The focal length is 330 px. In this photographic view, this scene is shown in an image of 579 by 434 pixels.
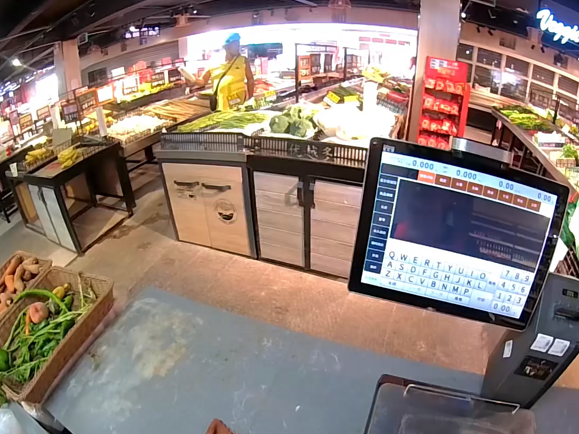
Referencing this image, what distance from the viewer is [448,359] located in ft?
4.681

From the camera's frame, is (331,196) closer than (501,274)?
No

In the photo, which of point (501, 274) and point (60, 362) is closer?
point (501, 274)

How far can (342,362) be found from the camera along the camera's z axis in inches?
28.58

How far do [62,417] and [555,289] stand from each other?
1120mm

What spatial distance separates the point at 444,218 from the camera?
0.998 metres

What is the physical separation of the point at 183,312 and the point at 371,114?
175.9cm

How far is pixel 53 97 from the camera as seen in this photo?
7.353 metres

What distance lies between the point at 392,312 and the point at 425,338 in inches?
10.22

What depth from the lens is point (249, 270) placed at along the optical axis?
6.969 ft

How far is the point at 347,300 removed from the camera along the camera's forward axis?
1.851 metres

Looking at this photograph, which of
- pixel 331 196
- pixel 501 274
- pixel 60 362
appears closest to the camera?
pixel 501 274

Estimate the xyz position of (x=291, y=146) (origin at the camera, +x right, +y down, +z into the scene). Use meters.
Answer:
(0.007, -0.395, 1.778)

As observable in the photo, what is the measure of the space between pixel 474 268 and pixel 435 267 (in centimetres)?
7.0

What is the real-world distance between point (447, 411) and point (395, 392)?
0.385ft

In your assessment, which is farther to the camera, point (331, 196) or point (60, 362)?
point (331, 196)

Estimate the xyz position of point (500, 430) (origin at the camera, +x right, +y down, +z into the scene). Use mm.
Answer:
(414, 402, 432)

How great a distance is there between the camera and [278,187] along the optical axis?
1.935m

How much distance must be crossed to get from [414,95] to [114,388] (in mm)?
3566

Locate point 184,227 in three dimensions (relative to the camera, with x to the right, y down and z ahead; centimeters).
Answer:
(-80.1, 6.5, 239.8)

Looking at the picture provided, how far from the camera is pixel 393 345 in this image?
61.60 inches

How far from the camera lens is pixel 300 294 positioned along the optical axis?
1.939 m

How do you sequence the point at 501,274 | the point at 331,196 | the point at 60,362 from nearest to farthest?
1. the point at 501,274
2. the point at 60,362
3. the point at 331,196
